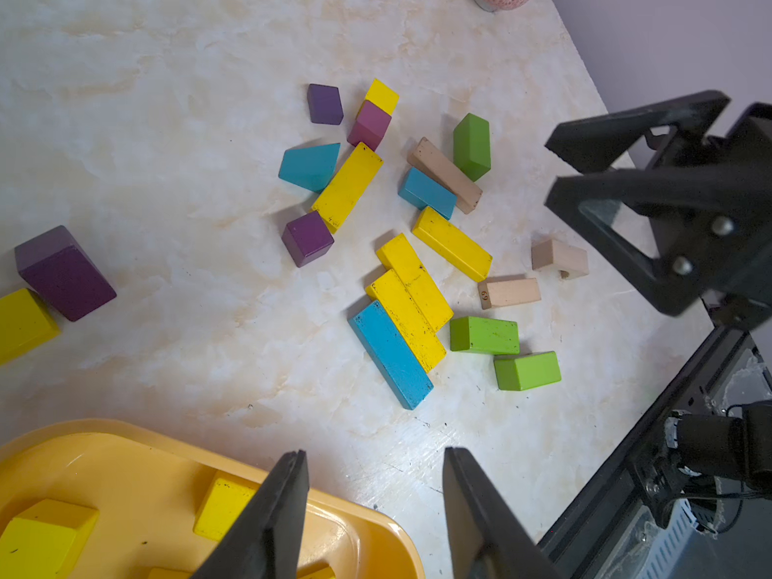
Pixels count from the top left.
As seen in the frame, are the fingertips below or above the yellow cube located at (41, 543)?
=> Above
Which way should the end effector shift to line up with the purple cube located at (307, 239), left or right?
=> Left
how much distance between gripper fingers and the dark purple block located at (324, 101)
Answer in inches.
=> Approximately 12.3 inches
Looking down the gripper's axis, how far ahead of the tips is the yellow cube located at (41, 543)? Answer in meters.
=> Approximately 0.030 meters
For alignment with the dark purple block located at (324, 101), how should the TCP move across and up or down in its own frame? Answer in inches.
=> 1.8 inches to the left and 3.5 inches up
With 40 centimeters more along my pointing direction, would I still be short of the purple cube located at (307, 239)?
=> Nope
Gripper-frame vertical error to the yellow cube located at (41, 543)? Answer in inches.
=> 3.7 inches down
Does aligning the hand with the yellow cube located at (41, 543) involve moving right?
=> Nope
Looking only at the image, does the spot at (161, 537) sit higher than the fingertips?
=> Nope
